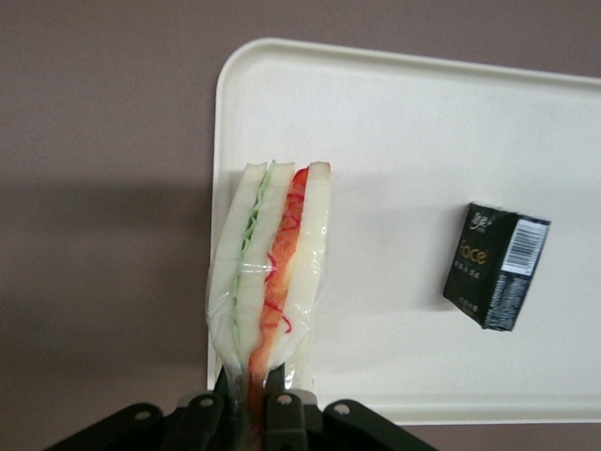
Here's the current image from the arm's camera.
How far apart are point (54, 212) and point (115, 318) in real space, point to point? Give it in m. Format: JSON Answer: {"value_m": 0.082}
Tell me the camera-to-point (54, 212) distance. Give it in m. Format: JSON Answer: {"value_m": 0.239}
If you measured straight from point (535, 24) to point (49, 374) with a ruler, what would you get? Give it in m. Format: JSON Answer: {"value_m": 0.419}
